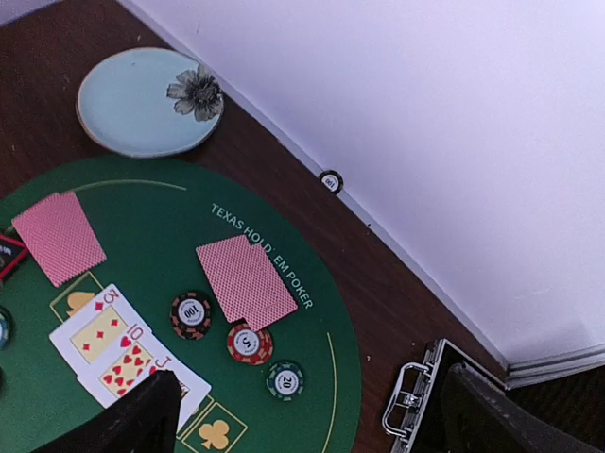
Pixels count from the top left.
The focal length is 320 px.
Q1. Would cropping away the left half of the photo leave the face-up card @ (106, 318) in it?
A1. no

Q2. Which side of the photo is the pale plate @ (127, 113) on, left or right?
A2. left

